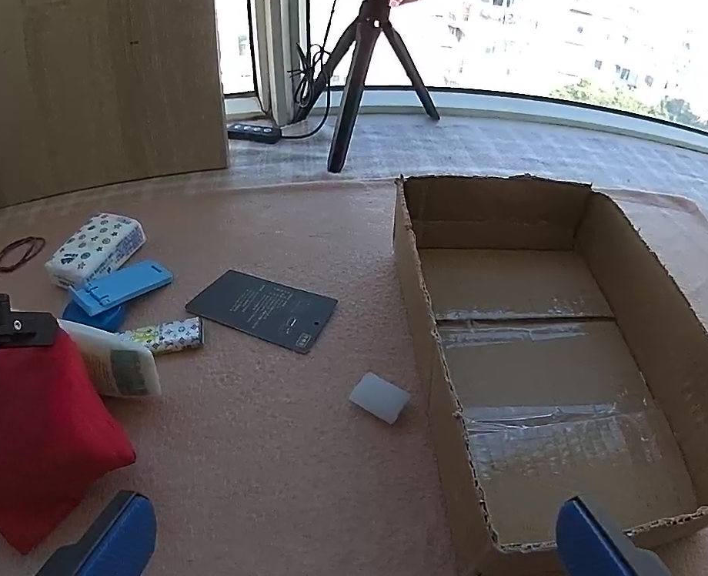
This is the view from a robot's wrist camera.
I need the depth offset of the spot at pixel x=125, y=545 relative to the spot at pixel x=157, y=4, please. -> -296 mm
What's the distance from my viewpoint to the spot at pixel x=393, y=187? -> 446 mm
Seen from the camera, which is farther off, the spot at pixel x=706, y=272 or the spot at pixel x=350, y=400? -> The spot at pixel x=706, y=272
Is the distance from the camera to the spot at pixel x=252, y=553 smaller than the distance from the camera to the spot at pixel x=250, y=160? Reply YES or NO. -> YES
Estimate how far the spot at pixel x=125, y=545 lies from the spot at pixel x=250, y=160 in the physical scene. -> 458 mm
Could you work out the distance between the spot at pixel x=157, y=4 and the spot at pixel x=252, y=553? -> 472 mm
